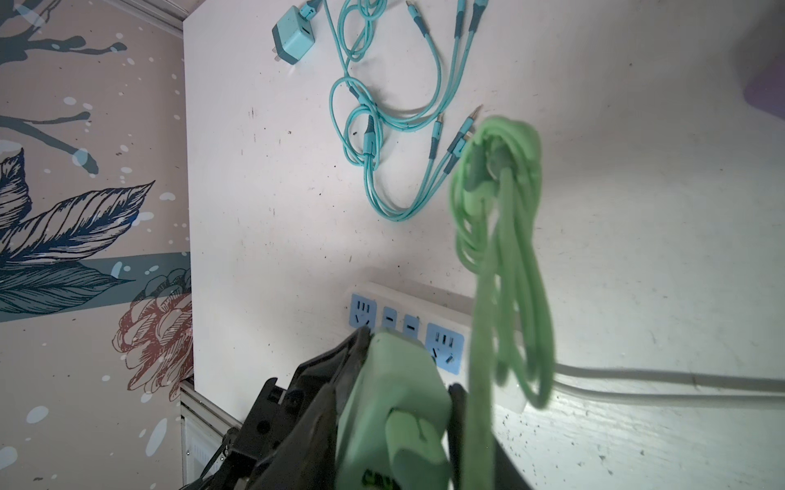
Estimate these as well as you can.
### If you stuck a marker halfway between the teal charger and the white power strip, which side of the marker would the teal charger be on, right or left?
left

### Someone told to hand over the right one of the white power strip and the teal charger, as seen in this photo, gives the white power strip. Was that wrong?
no

